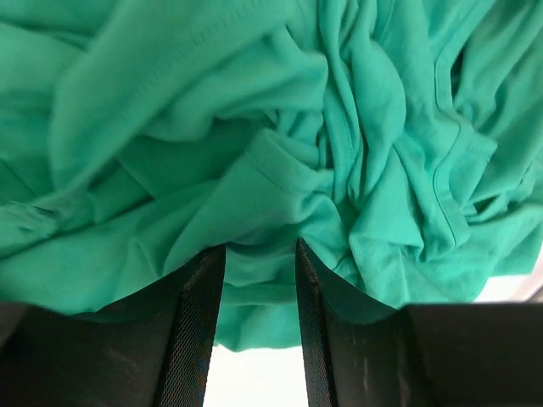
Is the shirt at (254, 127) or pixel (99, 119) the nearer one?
pixel (99, 119)
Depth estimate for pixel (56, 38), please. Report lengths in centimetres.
10.3 centimetres
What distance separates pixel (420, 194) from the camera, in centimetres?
16.1 centimetres
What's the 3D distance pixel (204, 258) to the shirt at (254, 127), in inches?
2.1 inches
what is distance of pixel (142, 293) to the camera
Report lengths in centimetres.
8.7 centimetres
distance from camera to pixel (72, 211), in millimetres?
127 millimetres
